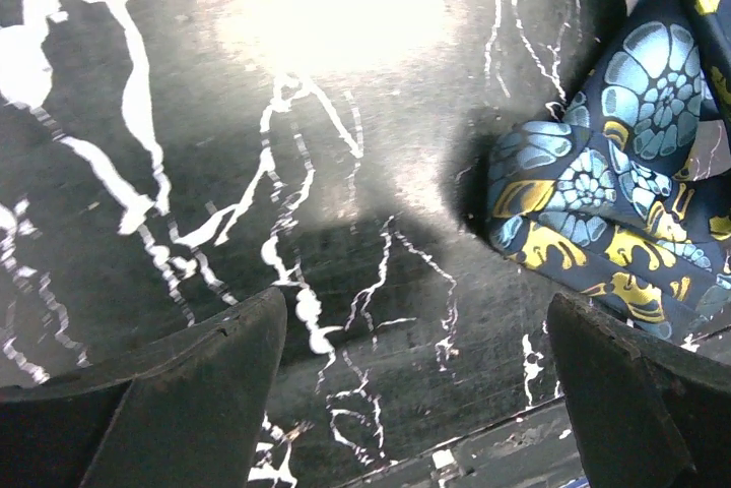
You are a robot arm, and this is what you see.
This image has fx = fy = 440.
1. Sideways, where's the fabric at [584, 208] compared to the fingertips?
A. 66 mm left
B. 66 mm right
B
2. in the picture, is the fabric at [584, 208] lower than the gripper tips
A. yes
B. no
B
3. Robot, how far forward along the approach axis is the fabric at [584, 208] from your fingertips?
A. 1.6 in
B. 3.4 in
A
